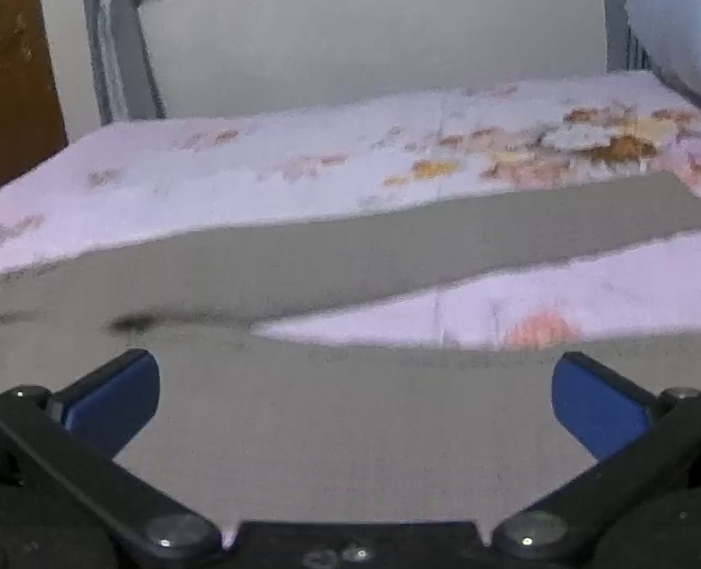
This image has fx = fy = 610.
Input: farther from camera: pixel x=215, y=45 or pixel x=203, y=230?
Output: pixel x=215, y=45
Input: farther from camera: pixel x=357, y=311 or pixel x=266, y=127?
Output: pixel x=266, y=127
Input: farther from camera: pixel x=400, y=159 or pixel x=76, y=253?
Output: pixel x=400, y=159
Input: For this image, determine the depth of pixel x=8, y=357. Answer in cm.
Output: 50.8 centimetres
